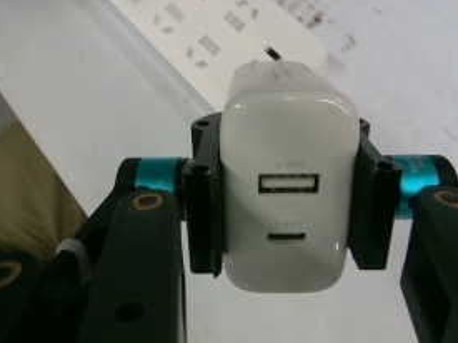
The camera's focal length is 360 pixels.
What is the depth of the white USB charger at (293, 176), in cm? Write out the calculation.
Physical size ≈ 3.2 cm
Endpoints: (224, 176), (352, 176)
Apparent size = 352 - 224 = 128 px
Depth = focal length × physical size / apparent size = 360 × 3.2 / 128 = 9.0 cm
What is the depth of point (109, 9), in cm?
32.5
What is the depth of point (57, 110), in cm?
31.4
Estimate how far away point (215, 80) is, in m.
0.257
